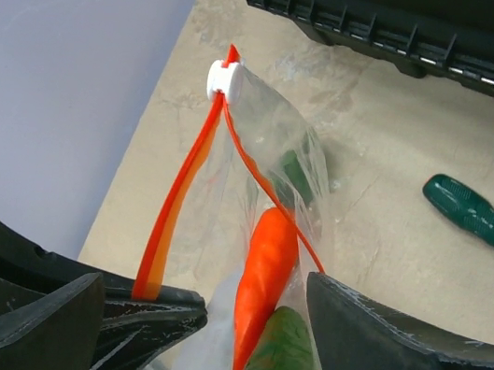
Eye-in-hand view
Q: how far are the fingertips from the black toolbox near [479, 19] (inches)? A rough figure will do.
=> approx 8 inches
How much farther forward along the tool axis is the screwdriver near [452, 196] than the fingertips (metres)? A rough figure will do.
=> Something like 0.12 metres.
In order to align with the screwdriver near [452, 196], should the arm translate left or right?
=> Right!
